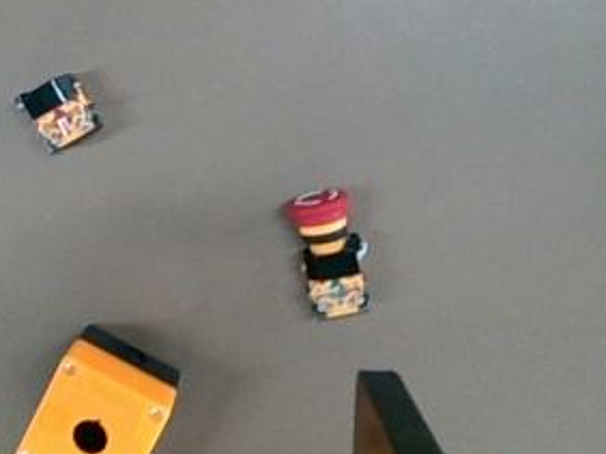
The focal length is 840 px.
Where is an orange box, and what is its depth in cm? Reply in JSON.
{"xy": [97, 418], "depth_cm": 49.1}
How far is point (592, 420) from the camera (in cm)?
51.8
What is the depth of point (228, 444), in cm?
54.7
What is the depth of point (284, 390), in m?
0.540
